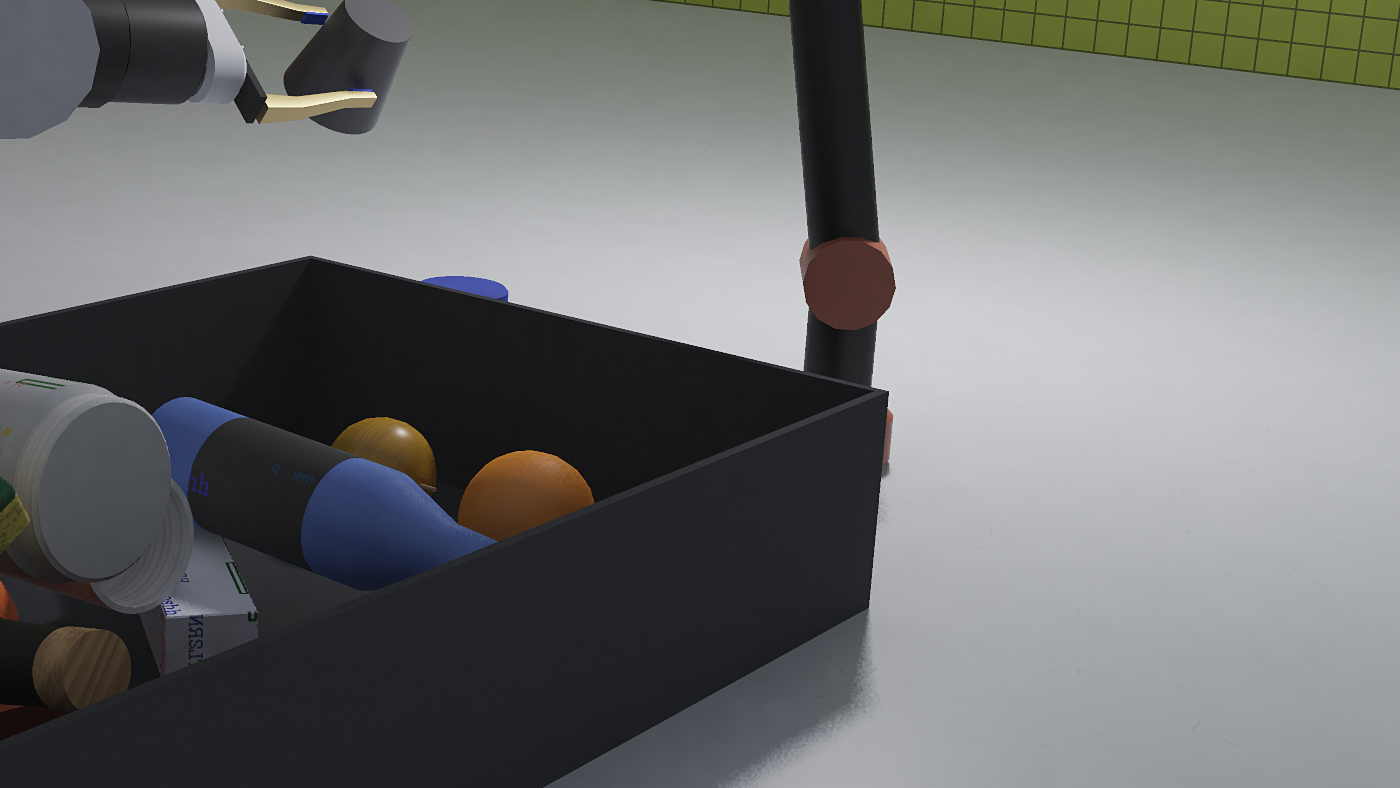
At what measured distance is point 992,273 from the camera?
204.4 centimetres

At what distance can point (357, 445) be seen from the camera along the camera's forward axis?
4.166 ft

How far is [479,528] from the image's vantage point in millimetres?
1191

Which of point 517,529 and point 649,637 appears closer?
point 649,637

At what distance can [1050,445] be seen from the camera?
1554mm

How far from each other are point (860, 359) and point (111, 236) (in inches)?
30.69

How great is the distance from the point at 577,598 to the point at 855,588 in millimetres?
261

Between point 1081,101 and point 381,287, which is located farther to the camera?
point 1081,101

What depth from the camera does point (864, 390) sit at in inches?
47.73

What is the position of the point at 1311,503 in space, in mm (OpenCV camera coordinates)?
(384, 69, 1471)

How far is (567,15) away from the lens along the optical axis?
3576 mm

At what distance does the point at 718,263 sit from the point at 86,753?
4.196 feet

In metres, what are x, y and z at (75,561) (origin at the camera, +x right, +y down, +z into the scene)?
(-0.253, 0.068, 0.947)

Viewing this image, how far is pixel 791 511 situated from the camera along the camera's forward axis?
1.148 meters

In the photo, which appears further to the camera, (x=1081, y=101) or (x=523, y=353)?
(x=1081, y=101)

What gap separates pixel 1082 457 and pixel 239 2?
639 millimetres

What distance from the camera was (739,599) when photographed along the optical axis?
1.122m

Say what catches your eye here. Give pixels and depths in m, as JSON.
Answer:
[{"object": "cup", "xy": [352, 60], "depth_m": 1.570}]
